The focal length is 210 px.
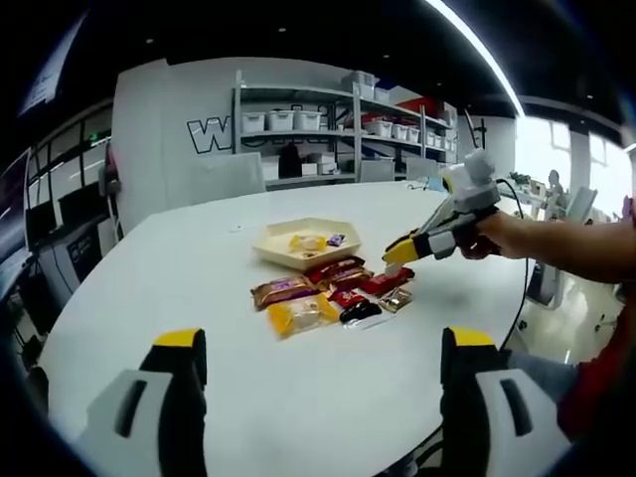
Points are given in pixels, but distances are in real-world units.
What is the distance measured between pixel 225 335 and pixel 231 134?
2.717m

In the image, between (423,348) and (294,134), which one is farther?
(294,134)

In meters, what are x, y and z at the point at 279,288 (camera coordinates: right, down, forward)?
(-0.055, 0.066, 0.268)

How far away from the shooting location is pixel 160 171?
190.2 centimetres

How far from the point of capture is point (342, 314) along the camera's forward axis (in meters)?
0.232

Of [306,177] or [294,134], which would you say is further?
[306,177]

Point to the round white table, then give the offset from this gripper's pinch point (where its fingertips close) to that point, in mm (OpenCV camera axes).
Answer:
[199, 258], offset (-256, -7, 266)

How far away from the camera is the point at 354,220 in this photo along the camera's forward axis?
604 mm

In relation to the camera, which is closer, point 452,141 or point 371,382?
point 371,382

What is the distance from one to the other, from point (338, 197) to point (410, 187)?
2.091 ft

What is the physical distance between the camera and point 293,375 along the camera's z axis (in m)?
0.164

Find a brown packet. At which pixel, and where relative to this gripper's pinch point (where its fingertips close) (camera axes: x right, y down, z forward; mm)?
(283,291), offset (-47, 19, 142)

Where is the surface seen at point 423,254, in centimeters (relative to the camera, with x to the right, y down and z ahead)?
(13.0, 2.1, 24.3)

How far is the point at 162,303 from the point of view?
0.246m

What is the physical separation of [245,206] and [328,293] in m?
0.691

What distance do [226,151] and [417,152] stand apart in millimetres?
3290

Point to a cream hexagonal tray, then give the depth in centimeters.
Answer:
[281,244], 42.7 centimeters

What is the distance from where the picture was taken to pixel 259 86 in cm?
175.2

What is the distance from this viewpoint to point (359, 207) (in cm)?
75.5

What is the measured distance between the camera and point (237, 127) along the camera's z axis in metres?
1.787

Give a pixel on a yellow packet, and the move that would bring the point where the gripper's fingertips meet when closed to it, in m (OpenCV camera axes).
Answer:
(298, 317), offset (-0.023, 0.038, 0.099)
